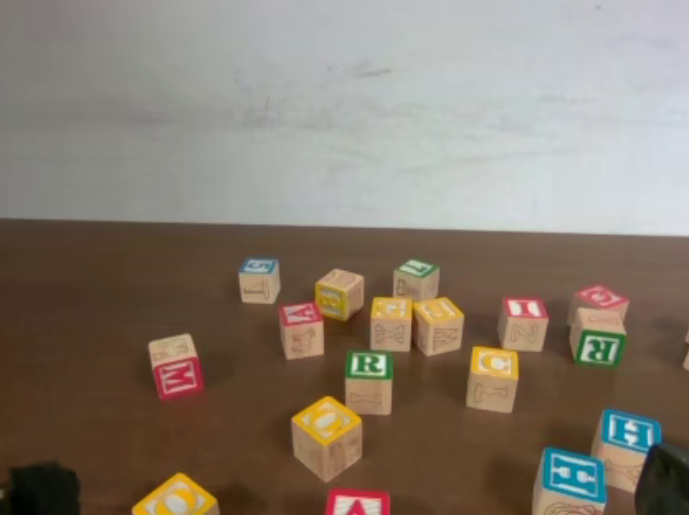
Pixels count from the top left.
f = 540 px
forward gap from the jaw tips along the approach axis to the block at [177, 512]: 11.3 cm
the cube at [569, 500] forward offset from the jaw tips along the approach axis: 12.0 cm
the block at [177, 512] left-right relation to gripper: left
